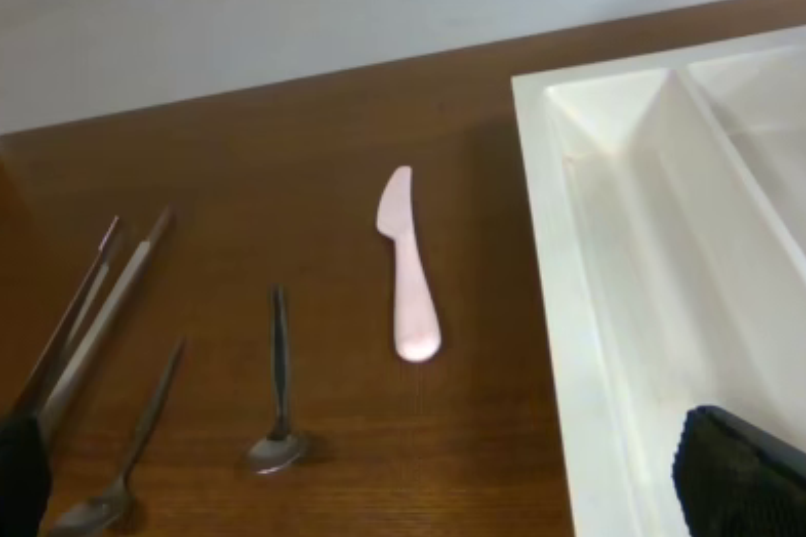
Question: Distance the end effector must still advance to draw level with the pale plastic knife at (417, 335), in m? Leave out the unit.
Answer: 0.189

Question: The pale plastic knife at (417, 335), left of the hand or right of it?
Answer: right

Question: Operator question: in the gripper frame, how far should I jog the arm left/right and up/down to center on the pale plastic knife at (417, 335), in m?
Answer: right: 0.024, down: 0.121

